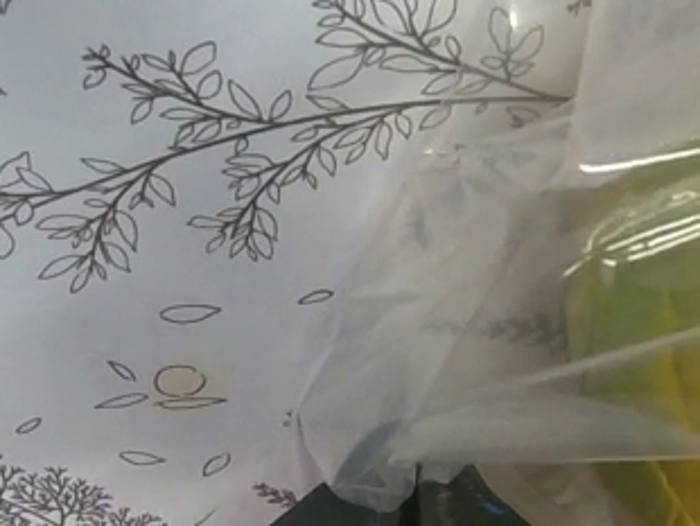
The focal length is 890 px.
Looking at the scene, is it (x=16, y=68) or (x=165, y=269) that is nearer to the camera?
(x=16, y=68)

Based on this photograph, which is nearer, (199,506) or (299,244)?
(299,244)

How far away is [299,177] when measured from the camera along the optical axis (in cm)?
11.5

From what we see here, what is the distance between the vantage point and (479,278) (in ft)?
0.409

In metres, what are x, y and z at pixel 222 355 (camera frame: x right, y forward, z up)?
(-0.019, 0.134, -0.014)

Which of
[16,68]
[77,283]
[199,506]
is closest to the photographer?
[16,68]

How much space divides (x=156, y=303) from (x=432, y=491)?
4.8 cm

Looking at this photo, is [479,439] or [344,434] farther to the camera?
[344,434]

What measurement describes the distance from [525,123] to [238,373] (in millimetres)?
58

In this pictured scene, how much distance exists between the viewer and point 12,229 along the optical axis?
116 mm

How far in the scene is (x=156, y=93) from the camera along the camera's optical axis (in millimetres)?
106

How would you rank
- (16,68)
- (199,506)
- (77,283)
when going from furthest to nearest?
(199,506) > (77,283) > (16,68)

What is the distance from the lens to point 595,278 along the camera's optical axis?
12.0cm

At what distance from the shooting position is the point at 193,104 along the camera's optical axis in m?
0.107

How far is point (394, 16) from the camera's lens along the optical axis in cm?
10.3

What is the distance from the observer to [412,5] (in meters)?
0.102

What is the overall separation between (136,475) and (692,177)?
100 millimetres

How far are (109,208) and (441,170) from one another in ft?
0.140

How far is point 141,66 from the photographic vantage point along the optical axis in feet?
0.340

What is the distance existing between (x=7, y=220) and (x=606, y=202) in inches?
3.04

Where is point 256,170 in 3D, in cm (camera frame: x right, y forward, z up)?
(-1.2, 11.4, 1.2)

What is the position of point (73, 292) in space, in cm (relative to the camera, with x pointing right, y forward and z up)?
(-3.7, 12.3, -0.4)
